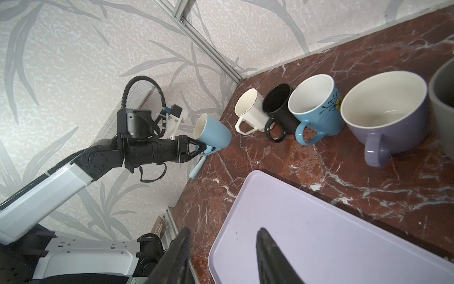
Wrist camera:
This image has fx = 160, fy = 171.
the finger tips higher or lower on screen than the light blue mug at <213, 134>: Lower
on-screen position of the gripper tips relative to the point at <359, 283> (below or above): Above
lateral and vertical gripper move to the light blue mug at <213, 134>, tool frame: Left 1.9cm, then down 10.0cm
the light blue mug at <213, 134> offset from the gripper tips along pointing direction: 36.7cm
